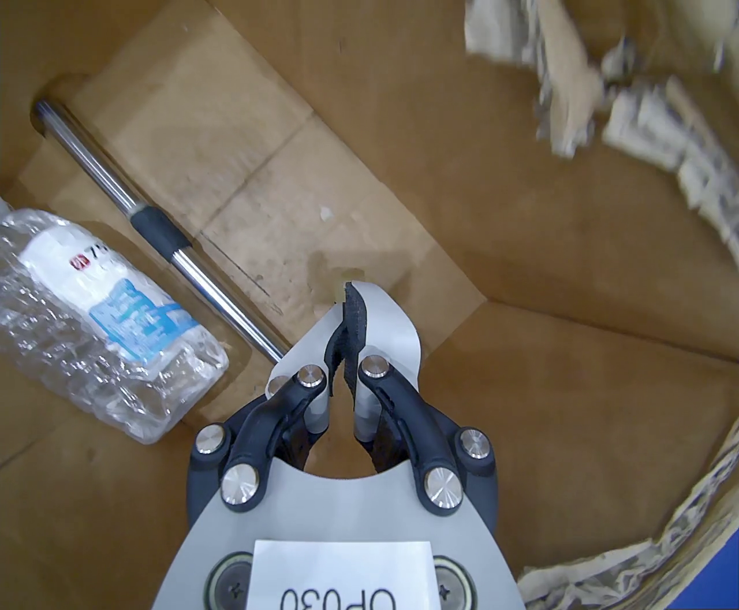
**Question:** Please verify whether the lens is less than 7cm from the crumpled plastic bottle located at x=109, y=322.
**Answer:** No

**Question:** the depth at the shiny metal rod located at x=156, y=231?
**Answer:** Along the camera's viewing axis, the shiny metal rod located at x=156, y=231 is 17.1cm out.

**Question:** Estimate the camera's range to point x=321, y=269.
**Answer:** The distance from the camera to point x=321, y=269 is 20.2cm.

**Question:** Depth reading at point x=311, y=97?
**Answer:** From the lens, point x=311, y=97 is about 17.0cm away.

